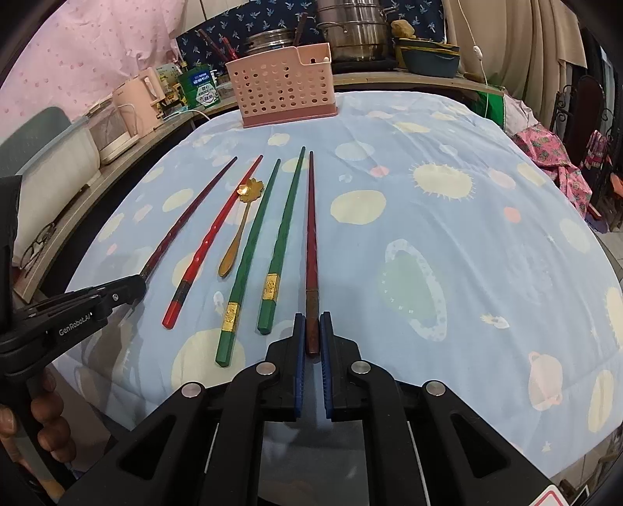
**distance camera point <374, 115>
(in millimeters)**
331 millimeters

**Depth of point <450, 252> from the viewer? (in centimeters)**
14.7 centimeters

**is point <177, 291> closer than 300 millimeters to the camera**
Yes

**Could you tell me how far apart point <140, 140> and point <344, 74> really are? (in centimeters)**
74.8 centimeters

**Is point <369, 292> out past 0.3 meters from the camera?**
No

